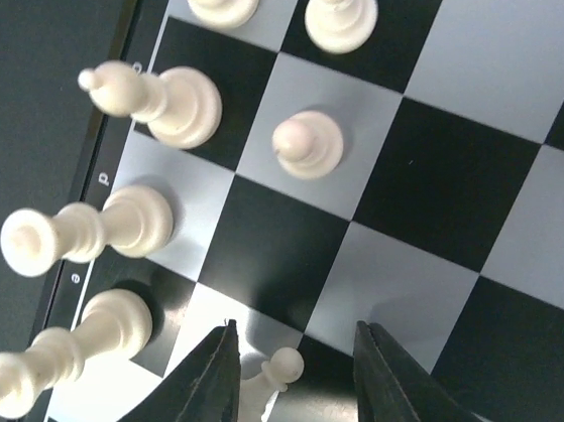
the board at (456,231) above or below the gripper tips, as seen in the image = Above.
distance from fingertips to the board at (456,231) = 5 cm.
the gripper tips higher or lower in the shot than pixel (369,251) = Lower.
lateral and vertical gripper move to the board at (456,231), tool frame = Right 4 cm and up 3 cm.
